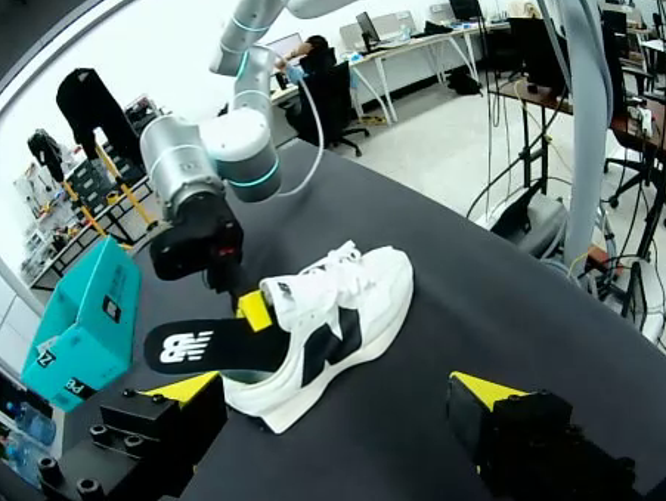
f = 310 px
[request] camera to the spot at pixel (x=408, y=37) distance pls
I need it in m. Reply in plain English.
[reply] The picture puts the spot at pixel (x=408, y=37) at a depth of 2.97 m.
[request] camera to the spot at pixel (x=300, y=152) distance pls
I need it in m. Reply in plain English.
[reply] The picture puts the spot at pixel (x=300, y=152) at a depth of 1.00 m.
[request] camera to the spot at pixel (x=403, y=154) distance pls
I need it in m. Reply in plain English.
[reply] The picture puts the spot at pixel (x=403, y=154) at a depth of 2.39 m.
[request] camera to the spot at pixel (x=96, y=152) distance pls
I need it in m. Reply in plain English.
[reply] The picture puts the spot at pixel (x=96, y=152) at a depth of 1.65 m.
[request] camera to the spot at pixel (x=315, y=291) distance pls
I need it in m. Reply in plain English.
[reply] The picture puts the spot at pixel (x=315, y=291) at a depth of 0.34 m.
